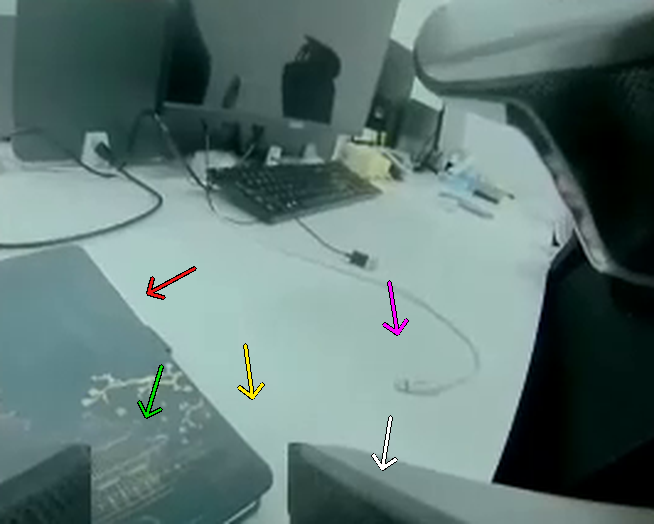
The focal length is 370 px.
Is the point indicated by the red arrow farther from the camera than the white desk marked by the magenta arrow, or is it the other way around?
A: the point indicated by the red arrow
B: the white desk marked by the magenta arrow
B
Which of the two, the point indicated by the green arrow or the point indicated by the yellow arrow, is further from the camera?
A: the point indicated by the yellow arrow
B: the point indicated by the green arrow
A
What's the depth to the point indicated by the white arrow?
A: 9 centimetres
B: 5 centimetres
A
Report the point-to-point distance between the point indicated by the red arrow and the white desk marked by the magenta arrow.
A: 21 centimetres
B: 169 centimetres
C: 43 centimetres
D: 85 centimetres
A
